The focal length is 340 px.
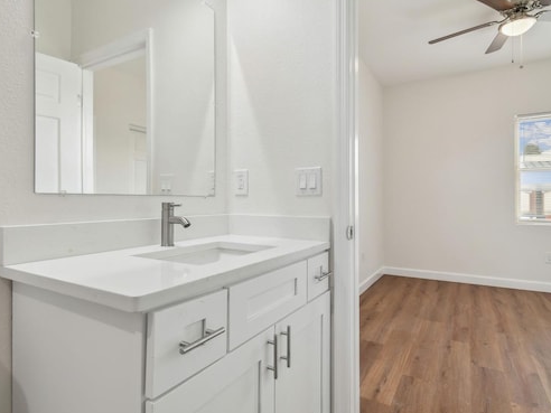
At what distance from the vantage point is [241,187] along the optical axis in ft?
5.29

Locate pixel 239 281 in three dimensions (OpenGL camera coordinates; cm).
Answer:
(-9, -19, -87)

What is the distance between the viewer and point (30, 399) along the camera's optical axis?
34.1 inches

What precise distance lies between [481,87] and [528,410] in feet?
11.8

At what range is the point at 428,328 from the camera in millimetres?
2677

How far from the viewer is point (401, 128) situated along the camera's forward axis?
4491 millimetres

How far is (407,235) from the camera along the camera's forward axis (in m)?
4.46

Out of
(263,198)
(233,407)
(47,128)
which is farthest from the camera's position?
(263,198)

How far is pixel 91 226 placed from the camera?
3.58ft

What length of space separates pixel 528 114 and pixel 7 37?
4.56 meters

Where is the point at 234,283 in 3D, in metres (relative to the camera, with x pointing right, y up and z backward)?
(-0.10, -0.20, -0.85)

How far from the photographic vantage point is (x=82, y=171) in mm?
1099

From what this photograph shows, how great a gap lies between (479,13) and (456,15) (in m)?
0.19

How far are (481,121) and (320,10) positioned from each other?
3469 millimetres

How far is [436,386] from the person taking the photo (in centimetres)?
185

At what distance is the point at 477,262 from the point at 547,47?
236 centimetres

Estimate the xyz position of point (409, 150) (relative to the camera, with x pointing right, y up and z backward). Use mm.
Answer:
(1755, 733, -4447)

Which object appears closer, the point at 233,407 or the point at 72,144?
the point at 233,407

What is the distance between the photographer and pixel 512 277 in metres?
3.86

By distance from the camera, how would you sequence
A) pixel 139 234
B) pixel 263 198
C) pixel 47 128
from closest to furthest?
pixel 47 128, pixel 139 234, pixel 263 198

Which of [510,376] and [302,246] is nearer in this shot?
[302,246]

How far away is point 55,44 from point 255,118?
31.1 inches

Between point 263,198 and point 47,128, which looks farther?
point 263,198
